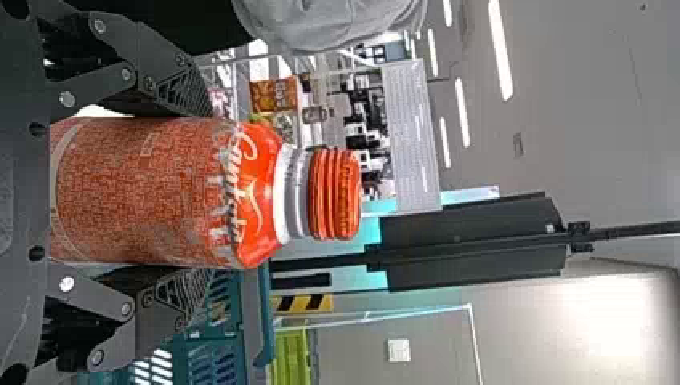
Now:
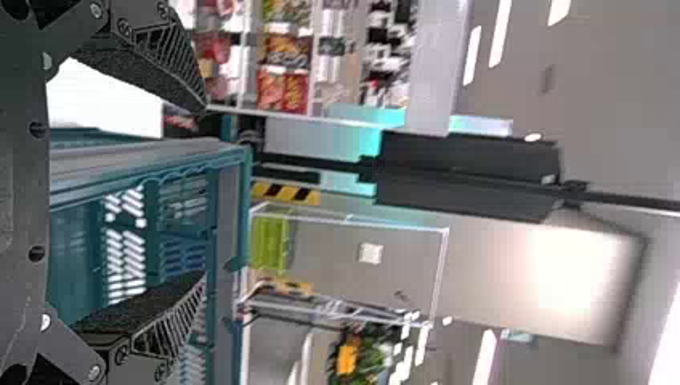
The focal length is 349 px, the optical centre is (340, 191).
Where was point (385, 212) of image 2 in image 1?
[402, 300]
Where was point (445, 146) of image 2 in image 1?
[441, 219]
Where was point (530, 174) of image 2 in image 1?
[531, 226]
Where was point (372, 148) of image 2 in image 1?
[374, 235]
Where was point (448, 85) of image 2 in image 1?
[430, 165]
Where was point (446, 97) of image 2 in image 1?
[431, 175]
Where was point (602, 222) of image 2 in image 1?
[622, 263]
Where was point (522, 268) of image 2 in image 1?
[560, 330]
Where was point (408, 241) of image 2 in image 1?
[434, 327]
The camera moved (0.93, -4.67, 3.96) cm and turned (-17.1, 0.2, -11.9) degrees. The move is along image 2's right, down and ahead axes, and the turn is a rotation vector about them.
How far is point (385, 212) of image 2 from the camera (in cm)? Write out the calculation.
In image 1: (402, 300)
Lens distortion: small
Without the rotation = (402, 300) rotated by (17.1, -0.2, 11.9) degrees = (386, 203)
Parallax in y = 203 - 212 = -9 px, too small to triangulate
Estimated depth: about 217.0 cm
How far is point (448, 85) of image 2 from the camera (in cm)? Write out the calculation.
In image 1: (430, 165)
Lens distortion: small
Without the rotation = (430, 165) rotated by (17.1, -0.2, 11.9) degrees = (449, 76)
Parallax in y = 76 - 85 = -9 px, too small to triangulate
Estimated depth: about 140.2 cm
